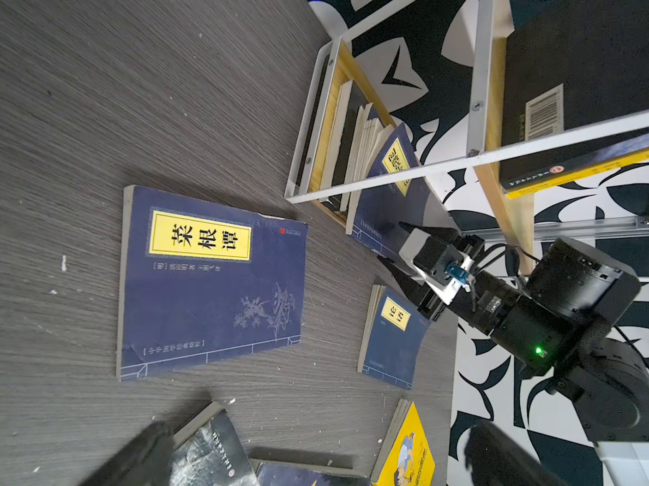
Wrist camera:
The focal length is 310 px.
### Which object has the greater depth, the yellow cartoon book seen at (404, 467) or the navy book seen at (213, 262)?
yellow cartoon book

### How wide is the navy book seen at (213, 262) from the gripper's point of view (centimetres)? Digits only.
13.0

